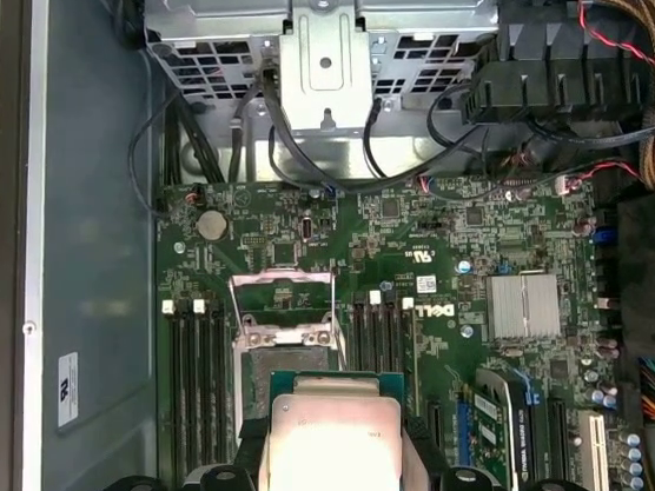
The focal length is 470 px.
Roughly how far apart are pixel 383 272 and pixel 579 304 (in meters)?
0.135

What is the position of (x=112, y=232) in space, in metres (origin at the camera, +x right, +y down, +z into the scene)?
(-0.120, -0.007, 0.255)

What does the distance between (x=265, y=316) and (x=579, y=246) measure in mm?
221

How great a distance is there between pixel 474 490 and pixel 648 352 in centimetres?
23.5

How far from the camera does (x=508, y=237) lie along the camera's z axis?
0.327 m

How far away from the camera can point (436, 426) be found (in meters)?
0.308

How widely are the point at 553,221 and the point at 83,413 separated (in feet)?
1.017

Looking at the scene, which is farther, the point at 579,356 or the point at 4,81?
the point at 579,356

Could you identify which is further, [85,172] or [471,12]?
[471,12]

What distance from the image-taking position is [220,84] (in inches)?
12.20

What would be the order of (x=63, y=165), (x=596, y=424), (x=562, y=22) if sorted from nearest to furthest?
(x=63, y=165)
(x=562, y=22)
(x=596, y=424)

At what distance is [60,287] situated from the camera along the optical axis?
0.645ft

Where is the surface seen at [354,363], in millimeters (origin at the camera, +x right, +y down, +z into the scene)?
(17, 79, 313)

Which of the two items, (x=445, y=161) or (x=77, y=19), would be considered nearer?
(x=77, y=19)

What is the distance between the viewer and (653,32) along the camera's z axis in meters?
0.240

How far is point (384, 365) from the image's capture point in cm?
31.3

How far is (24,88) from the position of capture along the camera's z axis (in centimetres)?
17.3

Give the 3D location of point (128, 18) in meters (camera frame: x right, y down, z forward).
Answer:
(-0.113, -0.129, 0.259)

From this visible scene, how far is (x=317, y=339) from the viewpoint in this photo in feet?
1.024

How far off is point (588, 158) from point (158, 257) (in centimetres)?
30.1

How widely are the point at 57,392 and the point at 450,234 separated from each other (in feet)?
0.820

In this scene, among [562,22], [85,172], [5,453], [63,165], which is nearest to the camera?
[5,453]

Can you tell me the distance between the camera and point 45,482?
6.75 inches
